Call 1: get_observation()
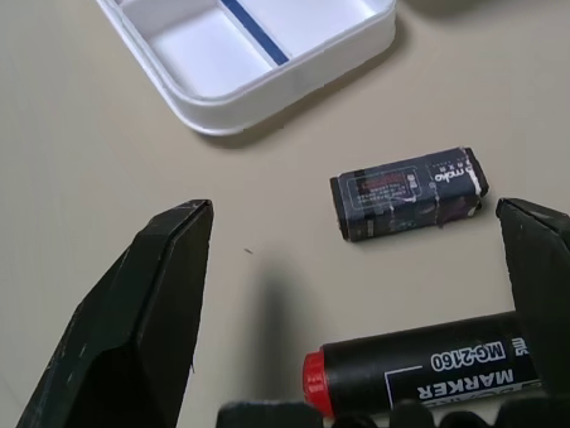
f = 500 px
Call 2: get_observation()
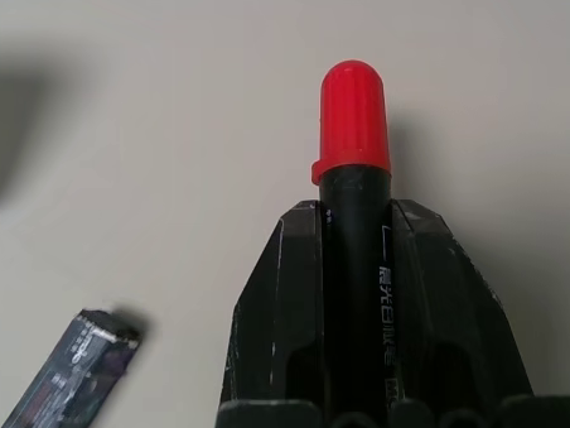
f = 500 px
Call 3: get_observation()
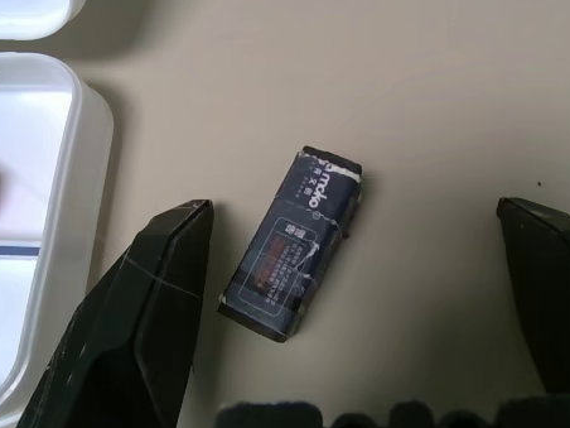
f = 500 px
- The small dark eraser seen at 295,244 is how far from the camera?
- 10.6 cm
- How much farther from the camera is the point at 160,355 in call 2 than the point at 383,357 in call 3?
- 4.5 cm
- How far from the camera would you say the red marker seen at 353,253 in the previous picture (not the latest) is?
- 10.8 cm
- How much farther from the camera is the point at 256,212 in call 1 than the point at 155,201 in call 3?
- 2.8 cm
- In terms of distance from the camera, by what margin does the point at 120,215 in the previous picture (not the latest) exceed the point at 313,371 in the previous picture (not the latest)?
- 9.7 cm
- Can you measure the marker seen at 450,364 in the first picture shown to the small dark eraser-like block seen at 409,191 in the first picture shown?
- 4.6 cm
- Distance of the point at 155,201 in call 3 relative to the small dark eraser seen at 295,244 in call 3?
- 4.2 cm
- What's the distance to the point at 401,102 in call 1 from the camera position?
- 16.4 cm
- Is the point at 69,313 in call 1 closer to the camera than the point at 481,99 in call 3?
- no
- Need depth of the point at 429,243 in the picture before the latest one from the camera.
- 9.7 cm
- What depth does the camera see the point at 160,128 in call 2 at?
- 18.5 cm
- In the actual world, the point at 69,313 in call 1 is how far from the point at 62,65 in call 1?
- 10.0 cm
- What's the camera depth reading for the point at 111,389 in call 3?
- 7.7 cm
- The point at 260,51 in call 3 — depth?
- 13.7 cm
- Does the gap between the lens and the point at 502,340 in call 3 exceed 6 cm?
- yes
